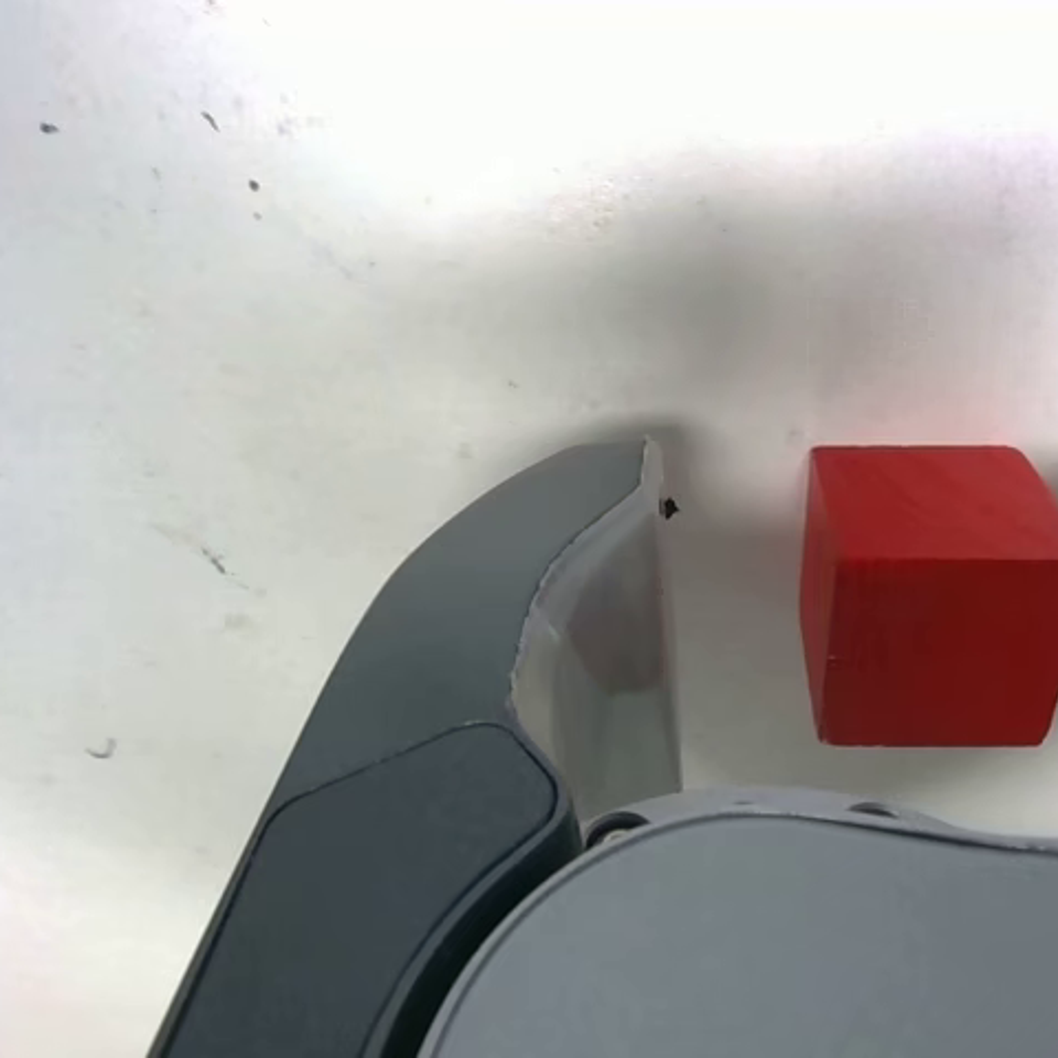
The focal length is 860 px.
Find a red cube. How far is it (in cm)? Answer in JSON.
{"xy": [946, 563], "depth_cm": 13.2}
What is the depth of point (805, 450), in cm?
16.6
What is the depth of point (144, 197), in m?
0.146
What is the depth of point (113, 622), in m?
0.197
